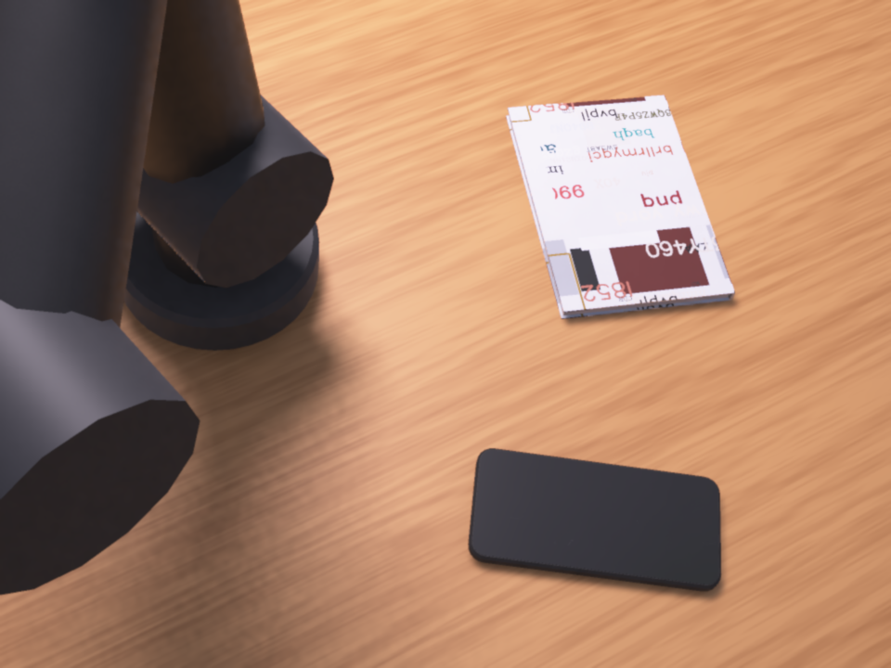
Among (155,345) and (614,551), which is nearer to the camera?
(614,551)

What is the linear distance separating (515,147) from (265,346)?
24.0cm

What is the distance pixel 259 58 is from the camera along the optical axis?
0.93 metres

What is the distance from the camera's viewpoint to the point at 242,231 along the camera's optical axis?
2.339 feet

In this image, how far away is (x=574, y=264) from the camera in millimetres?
852

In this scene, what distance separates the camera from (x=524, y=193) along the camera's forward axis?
89.1 centimetres

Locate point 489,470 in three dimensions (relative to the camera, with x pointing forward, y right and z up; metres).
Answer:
(0.769, 0.027, -0.083)

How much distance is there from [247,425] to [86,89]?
345 millimetres

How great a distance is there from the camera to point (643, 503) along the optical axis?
0.77 meters

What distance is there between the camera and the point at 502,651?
0.72 metres

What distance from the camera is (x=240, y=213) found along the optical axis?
2.291 ft

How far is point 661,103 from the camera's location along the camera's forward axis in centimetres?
93.5

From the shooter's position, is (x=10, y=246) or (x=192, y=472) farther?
(x=192, y=472)

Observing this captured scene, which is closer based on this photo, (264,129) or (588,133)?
(264,129)

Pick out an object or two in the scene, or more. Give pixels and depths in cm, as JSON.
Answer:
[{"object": "phone", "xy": [596, 520], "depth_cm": 75.9}]

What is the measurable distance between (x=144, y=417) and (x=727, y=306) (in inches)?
19.95

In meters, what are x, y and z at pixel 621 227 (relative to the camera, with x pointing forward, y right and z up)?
(0.872, 0.120, 0.073)

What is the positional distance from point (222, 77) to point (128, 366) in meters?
0.22
